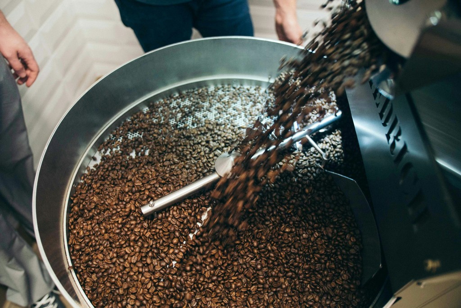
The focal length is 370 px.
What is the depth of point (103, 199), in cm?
71.7
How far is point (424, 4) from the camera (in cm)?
39.5
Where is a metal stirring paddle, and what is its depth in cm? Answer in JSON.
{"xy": [229, 163], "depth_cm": 67.8}
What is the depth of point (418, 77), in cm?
37.7
